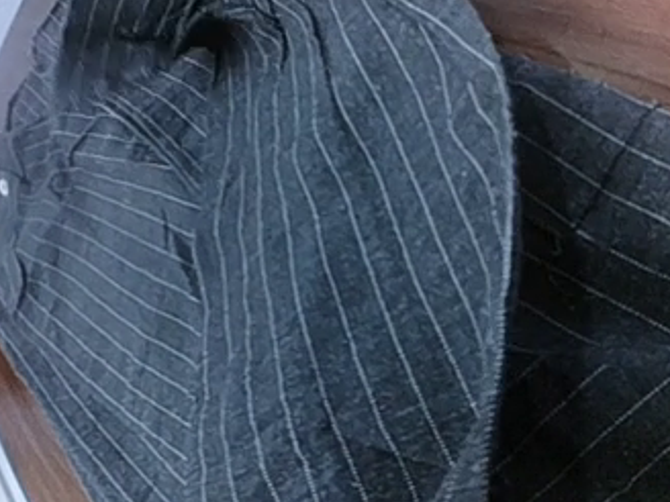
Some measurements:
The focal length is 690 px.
So is the surface at (27, 358) further from the camera than 200 millimeters, would you say?
[A] Yes
[B] No
[A] Yes
What distance is the surface at (409, 231) from the camera at?
[A] 117 millimeters
[B] 182 millimeters
[B] 182 millimeters
What depth does the camera see the surface at (366, 298) at?
[A] 373 millimeters
[B] 185 millimeters
[B] 185 millimeters
So how far away from us is the surface at (5, 409) in this picture?
[A] 412 millimeters
[B] 2107 millimeters
[C] 710 millimeters
[D] 1223 millimeters
[A] 412 millimeters
How far into the scene is the surface at (589, 35), counting from the camera?
[A] 69 millimeters
[B] 182 millimeters
[C] 42 millimeters
[D] 112 millimeters
[B] 182 millimeters
Measured from the camera, is the surface at (260, 21) farther than the surface at (470, 92)?
[A] Yes
[B] No
[A] Yes
